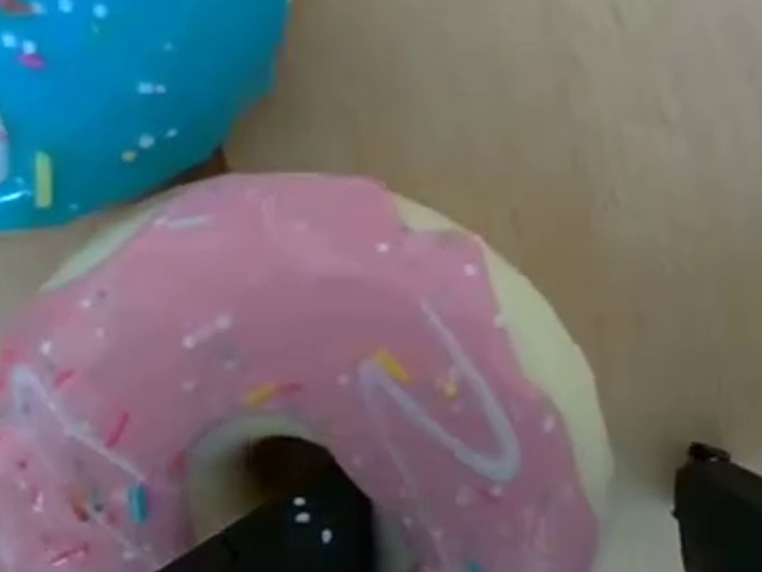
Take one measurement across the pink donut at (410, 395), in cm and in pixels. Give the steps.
Actual span ≈ 7.9 cm
Edge pixels: (13, 318), (596, 557)
Span in the image = √((596 − 13)² + (557 − 318)²) = 630 px
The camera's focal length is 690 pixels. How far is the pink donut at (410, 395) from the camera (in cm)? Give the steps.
Distance from the camera = focal length × actual span / span in the image = 690 × 7.9 / 630 = 8.7 cm
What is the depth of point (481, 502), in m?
0.08
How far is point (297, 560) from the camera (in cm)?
7.0
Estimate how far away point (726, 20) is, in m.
0.09
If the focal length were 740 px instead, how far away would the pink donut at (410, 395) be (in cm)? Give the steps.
Distance from the camera = focal length × actual span / span in the image = 740 × 7.9 / 630 = 9.3 cm
